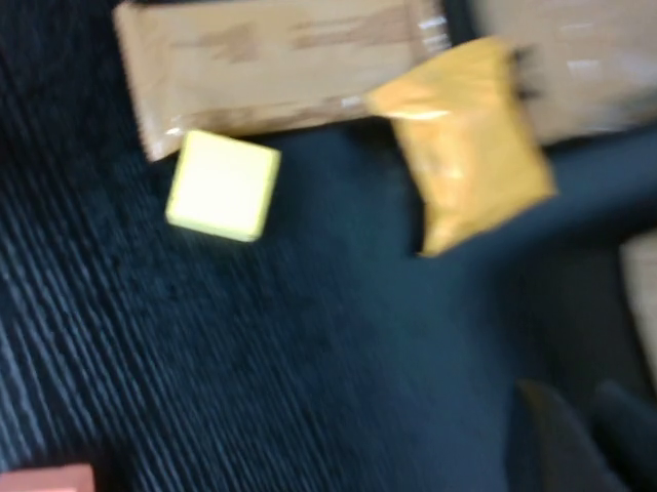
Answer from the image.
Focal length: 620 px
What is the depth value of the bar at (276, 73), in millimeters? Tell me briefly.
The depth is 277 millimeters.

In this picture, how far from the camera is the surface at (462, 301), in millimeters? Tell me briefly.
Roughly 301 millimeters from the viewpoint.

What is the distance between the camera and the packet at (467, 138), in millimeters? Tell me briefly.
That's 286 millimeters.

